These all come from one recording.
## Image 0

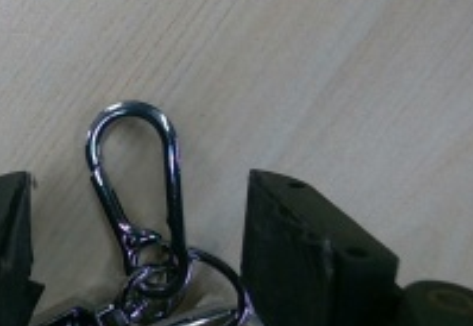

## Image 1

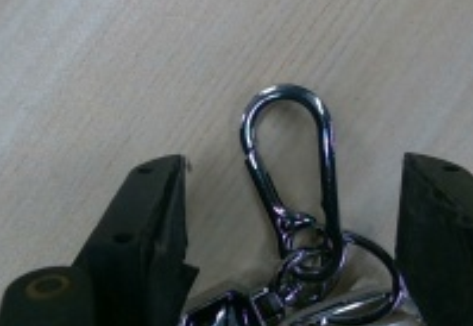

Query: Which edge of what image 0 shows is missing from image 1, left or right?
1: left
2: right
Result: 2
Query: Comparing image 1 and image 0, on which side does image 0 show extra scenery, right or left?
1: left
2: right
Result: 2
